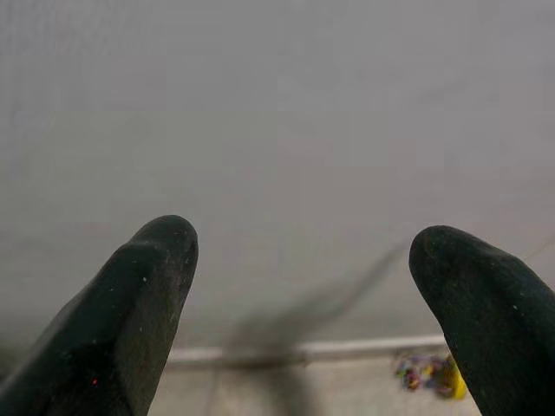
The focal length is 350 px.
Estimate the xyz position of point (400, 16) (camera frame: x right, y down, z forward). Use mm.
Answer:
(60, -98, 177)

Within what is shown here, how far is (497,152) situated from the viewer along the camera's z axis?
0.877 feet

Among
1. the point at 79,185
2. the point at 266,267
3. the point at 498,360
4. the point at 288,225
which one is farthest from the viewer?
the point at 266,267

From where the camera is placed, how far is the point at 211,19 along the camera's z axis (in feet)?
0.553

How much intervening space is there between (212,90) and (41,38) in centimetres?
8.5

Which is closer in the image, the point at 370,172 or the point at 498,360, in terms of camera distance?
the point at 498,360

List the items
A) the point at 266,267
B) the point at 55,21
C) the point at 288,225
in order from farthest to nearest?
the point at 266,267
the point at 288,225
the point at 55,21

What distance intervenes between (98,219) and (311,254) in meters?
0.205

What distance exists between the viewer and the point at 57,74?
0.185 meters

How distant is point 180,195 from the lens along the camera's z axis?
272 mm

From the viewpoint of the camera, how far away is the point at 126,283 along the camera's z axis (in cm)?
6.5

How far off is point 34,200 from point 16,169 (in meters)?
0.035

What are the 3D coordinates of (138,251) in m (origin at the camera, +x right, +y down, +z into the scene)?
(-0.031, 0.009, 0.074)

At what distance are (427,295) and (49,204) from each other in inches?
11.00

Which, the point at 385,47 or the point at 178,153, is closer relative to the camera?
the point at 385,47

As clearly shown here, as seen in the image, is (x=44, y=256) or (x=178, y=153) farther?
(x=44, y=256)

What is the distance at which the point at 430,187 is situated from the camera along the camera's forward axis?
11.60 inches

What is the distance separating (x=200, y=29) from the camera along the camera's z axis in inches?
6.78

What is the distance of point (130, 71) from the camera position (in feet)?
0.613

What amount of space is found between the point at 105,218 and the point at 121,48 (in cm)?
15.7

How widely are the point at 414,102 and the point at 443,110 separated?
24 mm

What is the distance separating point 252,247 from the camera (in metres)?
0.349

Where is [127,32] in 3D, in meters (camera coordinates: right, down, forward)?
(-0.076, -0.087, 0.171)
